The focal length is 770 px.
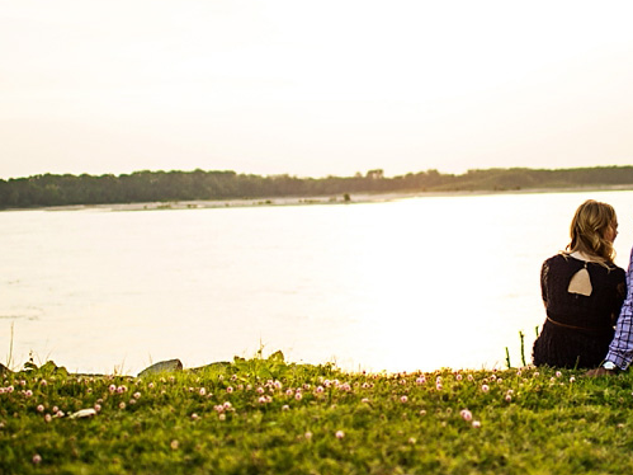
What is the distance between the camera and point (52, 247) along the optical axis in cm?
4873

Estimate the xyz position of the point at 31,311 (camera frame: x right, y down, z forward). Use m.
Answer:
(-8.60, 2.21, 24.03)

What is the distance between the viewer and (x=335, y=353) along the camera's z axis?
674 inches

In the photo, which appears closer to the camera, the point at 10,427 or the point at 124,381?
the point at 10,427

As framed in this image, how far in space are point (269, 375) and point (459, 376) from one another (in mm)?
2126

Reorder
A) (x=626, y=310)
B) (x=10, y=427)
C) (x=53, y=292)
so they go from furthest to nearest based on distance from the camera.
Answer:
(x=53, y=292), (x=626, y=310), (x=10, y=427)

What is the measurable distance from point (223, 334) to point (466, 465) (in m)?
14.5

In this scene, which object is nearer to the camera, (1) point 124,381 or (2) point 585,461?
(2) point 585,461

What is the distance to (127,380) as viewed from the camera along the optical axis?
8.91 m

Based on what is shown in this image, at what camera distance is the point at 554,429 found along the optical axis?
258 inches

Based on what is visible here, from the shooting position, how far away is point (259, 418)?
22.6 ft

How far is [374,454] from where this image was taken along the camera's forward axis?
5.98 metres

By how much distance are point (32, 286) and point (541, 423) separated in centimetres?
2635

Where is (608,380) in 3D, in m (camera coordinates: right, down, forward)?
(3.09, 1.51, 8.13)

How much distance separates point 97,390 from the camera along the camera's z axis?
8.14m

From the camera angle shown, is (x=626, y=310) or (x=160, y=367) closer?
(x=626, y=310)

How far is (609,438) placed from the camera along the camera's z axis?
20.9 ft

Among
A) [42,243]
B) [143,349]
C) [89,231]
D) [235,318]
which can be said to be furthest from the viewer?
[89,231]

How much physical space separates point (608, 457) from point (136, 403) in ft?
14.1

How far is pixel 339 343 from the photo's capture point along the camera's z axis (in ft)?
60.9

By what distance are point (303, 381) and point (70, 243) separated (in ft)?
151

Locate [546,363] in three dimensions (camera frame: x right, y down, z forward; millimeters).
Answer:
(2727, 1493, 9126)

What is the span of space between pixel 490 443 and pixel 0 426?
13.6 feet
